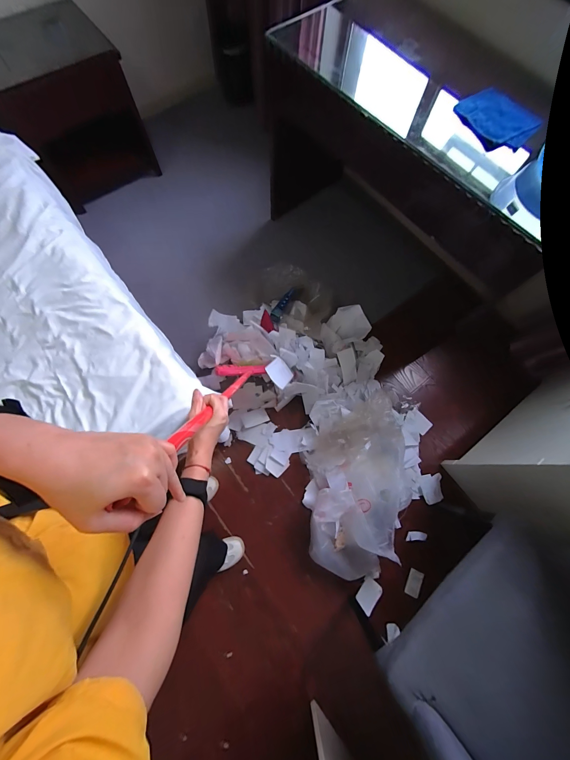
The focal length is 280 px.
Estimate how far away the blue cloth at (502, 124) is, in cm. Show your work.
Opposite edges: (469, 95), (515, 152)
True size ≈ 21.4 cm
Apparent size = √((515 − 469)² + (152 − 95)²) = 73 px
Depth = focal length × true size ÷ apparent size = 280 × 21.4 ÷ 73 = 82.1 cm
